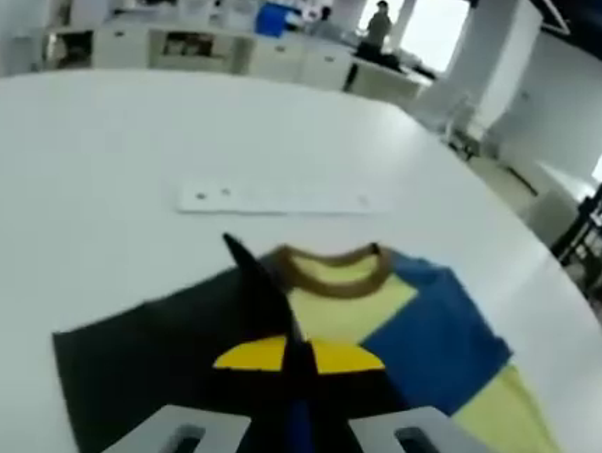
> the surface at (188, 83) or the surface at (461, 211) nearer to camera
The surface at (461, 211) is in front.
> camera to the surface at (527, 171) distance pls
Maybe 337.8 centimetres.
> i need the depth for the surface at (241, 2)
166.0 centimetres from the camera.
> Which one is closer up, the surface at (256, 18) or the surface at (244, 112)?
I'd say the surface at (244, 112).
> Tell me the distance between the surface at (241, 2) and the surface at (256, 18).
That's roughly 19.2 centimetres.
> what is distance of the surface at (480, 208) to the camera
It's roughly 55.1 centimetres from the lens.
